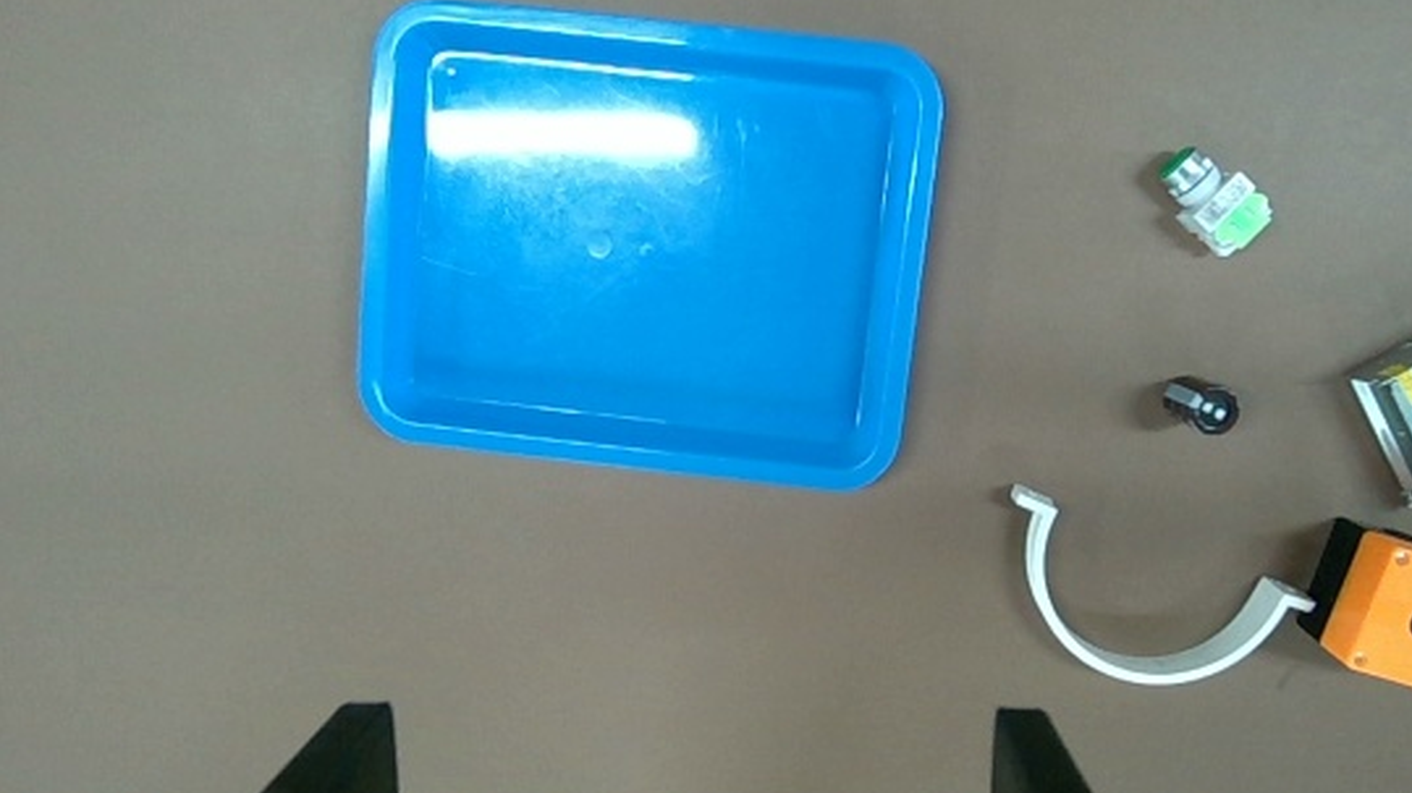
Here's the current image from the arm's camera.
the blue tray real width = 33.1 centimeters
